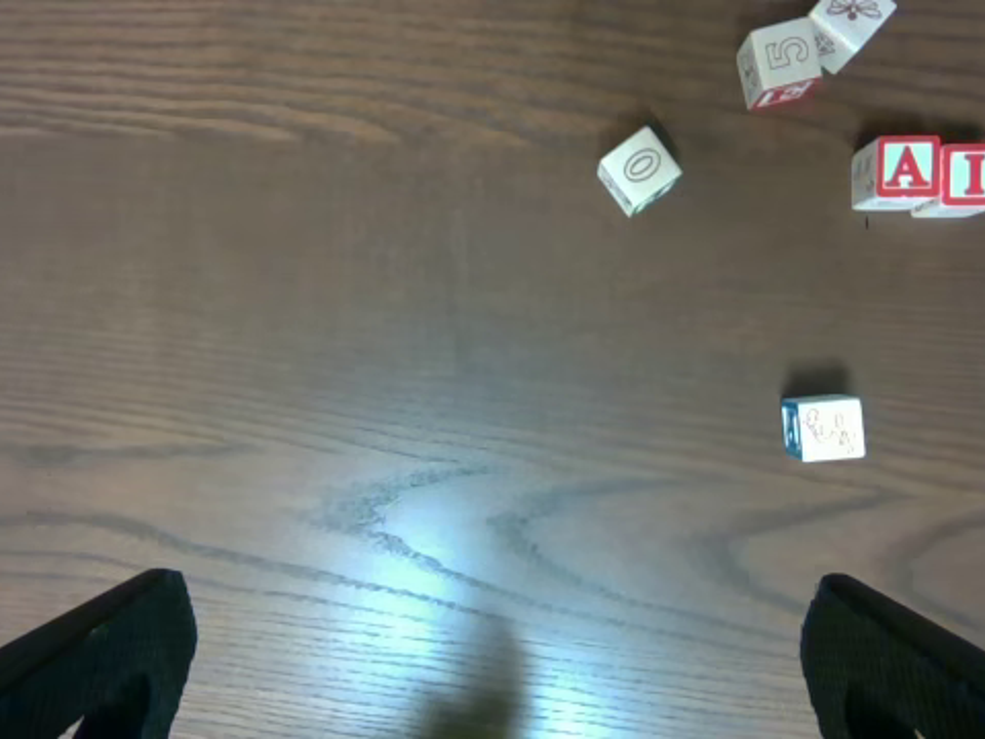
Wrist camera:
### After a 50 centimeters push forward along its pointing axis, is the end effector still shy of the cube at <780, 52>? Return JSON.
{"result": false}

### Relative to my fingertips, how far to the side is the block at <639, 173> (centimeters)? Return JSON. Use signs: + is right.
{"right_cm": 7.5}

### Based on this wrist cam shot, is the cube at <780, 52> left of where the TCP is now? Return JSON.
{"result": false}

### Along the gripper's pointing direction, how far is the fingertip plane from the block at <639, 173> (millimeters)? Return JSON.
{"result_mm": 275}

